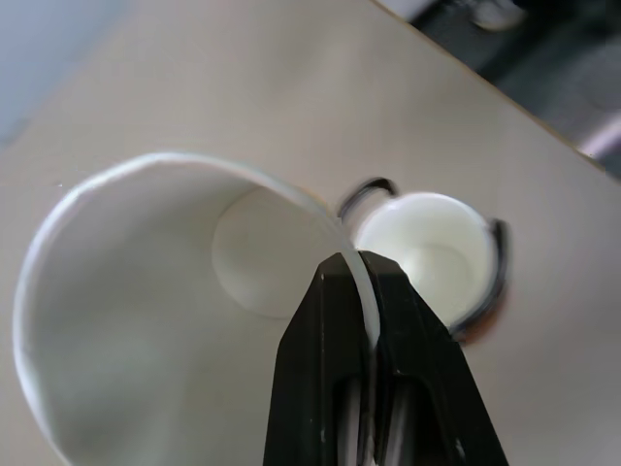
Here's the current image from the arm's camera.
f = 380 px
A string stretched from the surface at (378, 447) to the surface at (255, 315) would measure 8 cm.
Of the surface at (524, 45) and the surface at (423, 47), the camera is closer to the surface at (423, 47).
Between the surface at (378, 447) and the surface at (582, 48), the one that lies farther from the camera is the surface at (582, 48).
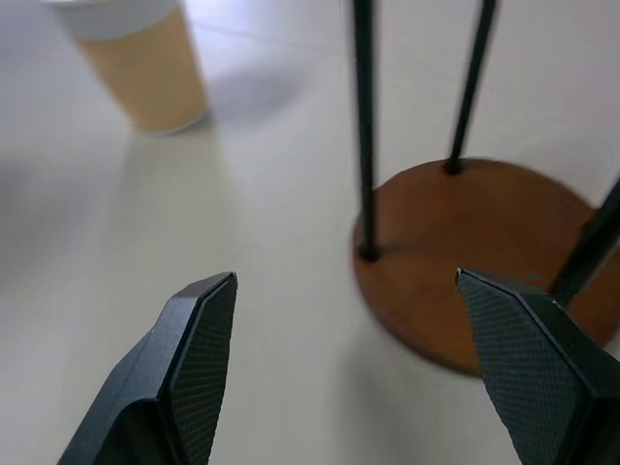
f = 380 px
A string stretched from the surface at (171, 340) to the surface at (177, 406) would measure 1 cm.
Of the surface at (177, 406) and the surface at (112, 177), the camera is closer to the surface at (177, 406).
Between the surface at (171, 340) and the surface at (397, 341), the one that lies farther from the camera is the surface at (397, 341).
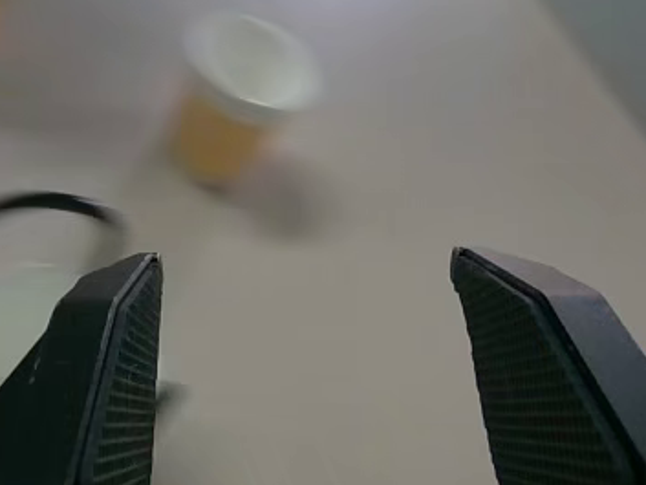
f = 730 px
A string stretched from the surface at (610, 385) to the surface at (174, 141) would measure 40 cm.
